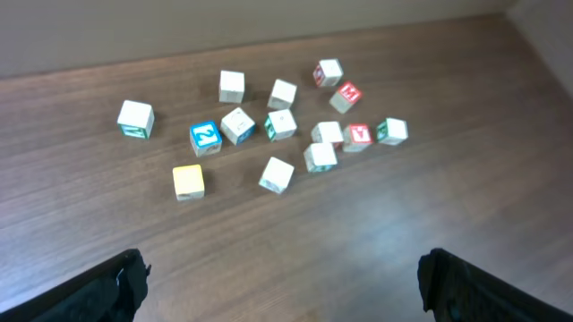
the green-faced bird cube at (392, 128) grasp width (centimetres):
4.3
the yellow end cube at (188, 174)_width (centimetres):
2.9
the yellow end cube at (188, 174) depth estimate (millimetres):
315
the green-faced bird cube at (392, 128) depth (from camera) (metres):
0.423
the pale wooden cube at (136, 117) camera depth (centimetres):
32.3
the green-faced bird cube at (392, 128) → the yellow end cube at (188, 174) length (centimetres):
28.9
